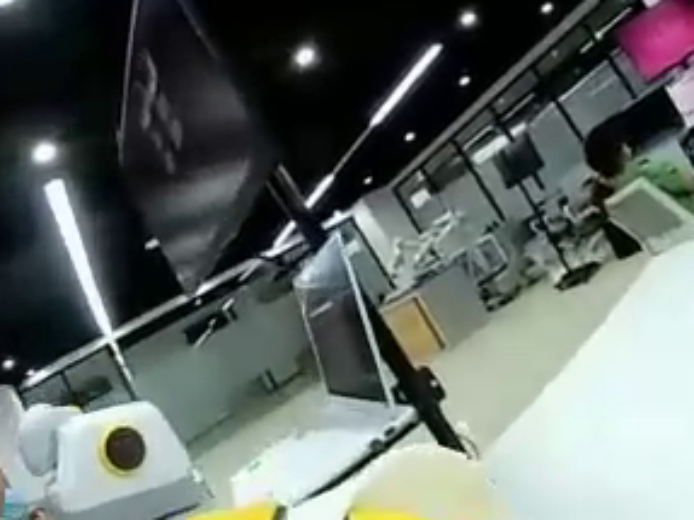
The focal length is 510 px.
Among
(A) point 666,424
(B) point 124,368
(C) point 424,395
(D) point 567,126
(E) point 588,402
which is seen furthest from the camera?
(B) point 124,368

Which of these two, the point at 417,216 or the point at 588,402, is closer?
the point at 588,402

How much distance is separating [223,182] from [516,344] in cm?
373.2

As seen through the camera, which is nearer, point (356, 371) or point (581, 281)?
point (356, 371)

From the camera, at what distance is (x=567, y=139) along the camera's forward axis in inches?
204.93

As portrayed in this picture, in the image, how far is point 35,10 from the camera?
183.1 cm

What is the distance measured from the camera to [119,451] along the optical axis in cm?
22.1

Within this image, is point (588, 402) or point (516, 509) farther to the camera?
point (588, 402)

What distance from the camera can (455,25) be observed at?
4114mm

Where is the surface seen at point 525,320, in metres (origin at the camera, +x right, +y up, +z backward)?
(1.652, -0.551, -4.474)

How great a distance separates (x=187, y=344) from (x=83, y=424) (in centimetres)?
598.1

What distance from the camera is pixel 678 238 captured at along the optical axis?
1.830 meters

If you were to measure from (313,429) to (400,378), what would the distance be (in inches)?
7.06

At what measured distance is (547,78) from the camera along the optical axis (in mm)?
5282

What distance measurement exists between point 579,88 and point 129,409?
232.21 inches

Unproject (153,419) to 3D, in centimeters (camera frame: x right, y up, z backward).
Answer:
(-9.9, -8.3, -24.1)

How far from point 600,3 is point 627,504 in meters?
5.838

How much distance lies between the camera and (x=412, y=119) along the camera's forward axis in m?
5.762

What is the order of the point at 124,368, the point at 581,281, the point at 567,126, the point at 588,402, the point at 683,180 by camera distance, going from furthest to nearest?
the point at 124,368 → the point at 567,126 → the point at 581,281 → the point at 683,180 → the point at 588,402

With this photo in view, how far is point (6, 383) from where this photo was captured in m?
5.455

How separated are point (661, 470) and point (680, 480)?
0.037 m

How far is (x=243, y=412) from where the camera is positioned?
561.5 centimetres

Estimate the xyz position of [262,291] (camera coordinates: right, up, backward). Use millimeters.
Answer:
(-1008, -379, -6024)
